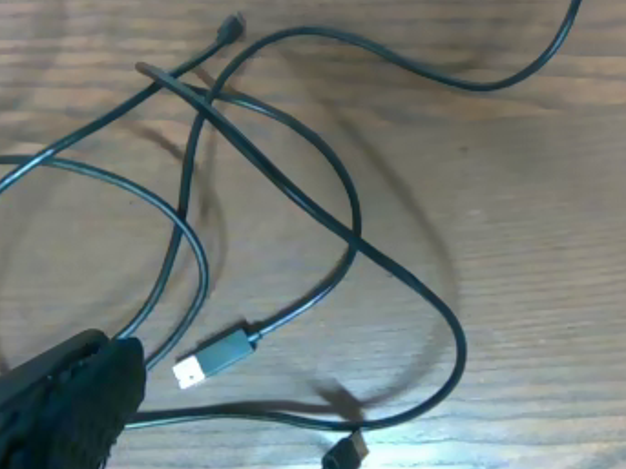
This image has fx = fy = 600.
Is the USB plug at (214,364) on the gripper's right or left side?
left
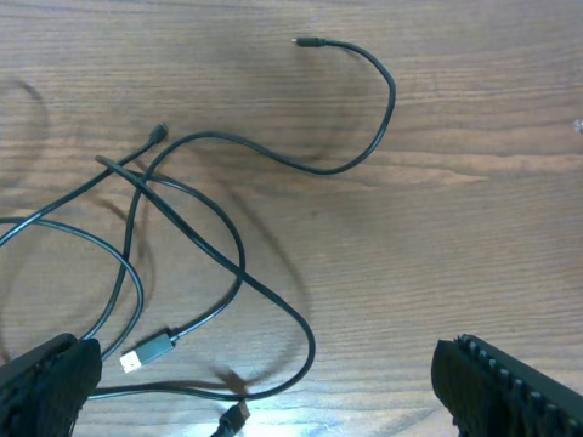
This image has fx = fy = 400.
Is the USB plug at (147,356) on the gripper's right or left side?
left
